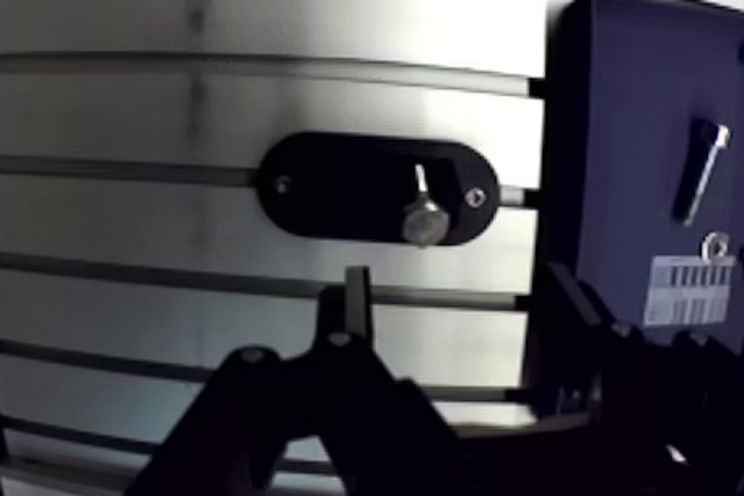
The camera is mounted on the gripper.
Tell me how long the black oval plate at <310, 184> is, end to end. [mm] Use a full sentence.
From one end to the other, the black oval plate at <310, 184> is roughly 108 millimetres.
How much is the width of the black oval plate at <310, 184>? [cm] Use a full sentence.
The width across the black oval plate at <310, 184> works out to 4.5 centimetres.
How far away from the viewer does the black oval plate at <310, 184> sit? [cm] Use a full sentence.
The black oval plate at <310, 184> sits 26.1 centimetres from the camera.
